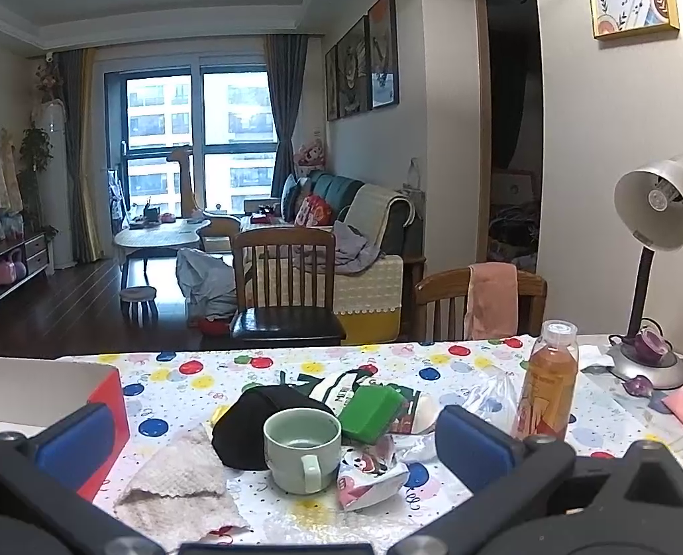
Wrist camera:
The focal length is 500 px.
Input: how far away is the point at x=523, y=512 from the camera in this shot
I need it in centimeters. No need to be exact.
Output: 7 cm
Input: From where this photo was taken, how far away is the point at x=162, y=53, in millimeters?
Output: 4489 mm
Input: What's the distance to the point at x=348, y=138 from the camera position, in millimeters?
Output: 3894 mm
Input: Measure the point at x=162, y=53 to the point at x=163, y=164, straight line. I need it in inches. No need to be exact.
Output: 48 in
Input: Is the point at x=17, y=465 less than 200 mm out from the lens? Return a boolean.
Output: True
